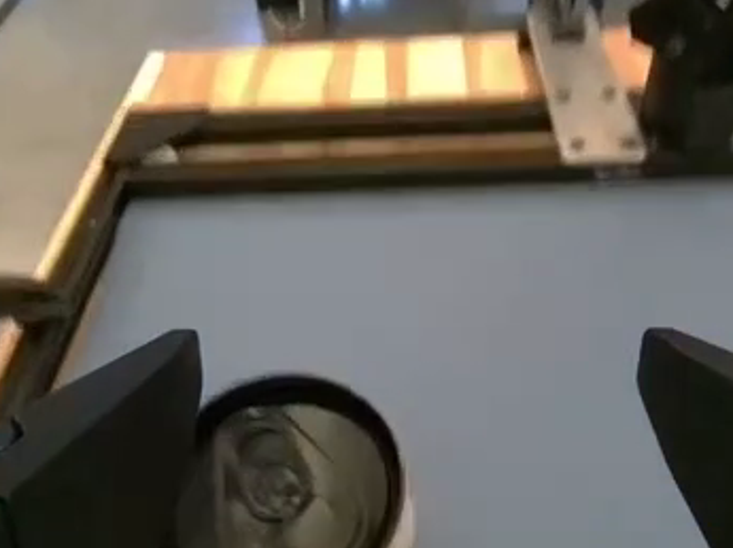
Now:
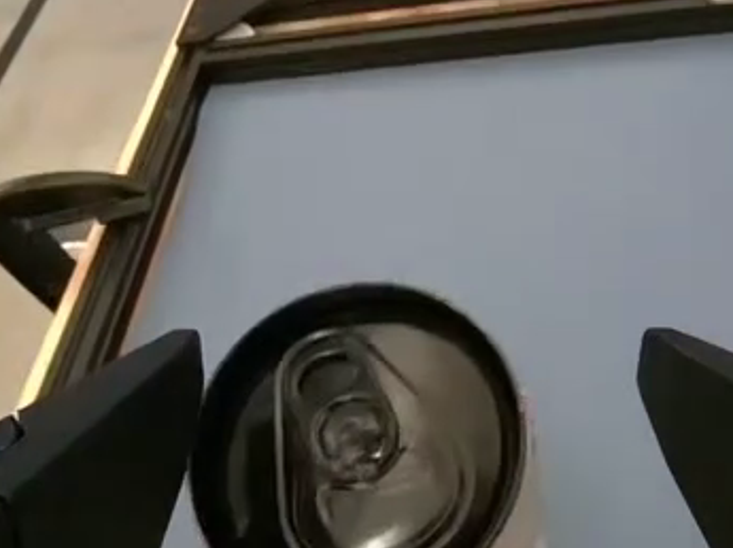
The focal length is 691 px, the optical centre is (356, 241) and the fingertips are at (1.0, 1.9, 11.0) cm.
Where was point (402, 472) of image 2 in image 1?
[313, 514]
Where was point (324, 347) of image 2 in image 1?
[256, 420]
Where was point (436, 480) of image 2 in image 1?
[338, 521]
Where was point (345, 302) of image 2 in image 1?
[271, 388]
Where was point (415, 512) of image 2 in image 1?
[321, 544]
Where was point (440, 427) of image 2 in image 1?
[343, 483]
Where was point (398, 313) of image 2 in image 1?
[312, 398]
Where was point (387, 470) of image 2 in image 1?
[302, 512]
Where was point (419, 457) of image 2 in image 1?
[327, 503]
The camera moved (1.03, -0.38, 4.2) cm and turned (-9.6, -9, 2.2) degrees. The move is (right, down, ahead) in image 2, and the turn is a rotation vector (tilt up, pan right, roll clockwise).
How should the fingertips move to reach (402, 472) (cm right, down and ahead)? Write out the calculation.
Same point in image 1: (313, 514)
Lens distortion: small
Corrected for the turn = (313, 514) rotated by (9.6, 9, -2.2) degrees = (429, 387)
Disparity in y = 387 − 472 = -85 px
Pixels from centre = 387 − 241 = 146 px
Depth = (focal length × move down − pixels from centre × move ahead) / disparity = (691 × (-0.38) − 146 × 4.2) / (-85) = (-262.58 − 613.2) / (-85) = -875.78 / (-85) = 10.3 cm
Right of the camera = (x − centre x) × depth / focal length = (402 − 356) × 10.3 / 691 = 0.7 cm
Down from the camera = (y − centre y) × depth / focal length = (472 − 241) × 10.3 / 691 = 3.4 cm
From the fingertips = (right, down, depth) − fingertips = (0.7, 3.4, 10.3) − (1.0, 1.9, 11.0) = (-0.3, 1.5, -0.7) cm
Between the fingers? maybe
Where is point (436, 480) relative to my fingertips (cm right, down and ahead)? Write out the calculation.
Same point in image 1: (338, 521)
Lens distortion: small
Corrected for the turn = (338, 521) rotated by (9.6, 9, -2.2) degrees = (454, 394)
Disparity in y = 394 − 480 = -86 px
Pixels from centre = 394 − 241 = 153 px
Depth = (focal length × move down − pixels from centre × move ahead) / disparity = (691 × (-0.38) − 153 × 4.2) / (-86) = (-262.58 − 642.6) / (-86) = -905.18 / (-86) = 10.5 cm
Right of the camera = (x − centre x) × depth / focal length = (436 − 356) × 10.5 / 691 = 1.2 cm
Down from the camera = (y − centre y) × depth / focal length = (480 − 241) × 10.5 / 691 = 3.6 cm
From the fingertips = (right, down, depth) − fingertips = (1.2, 3.6, 10.5) − (1.0, 1.9, 11.0) = (0.2, 1.7, -0.5) cm
Between the fingers? maybe
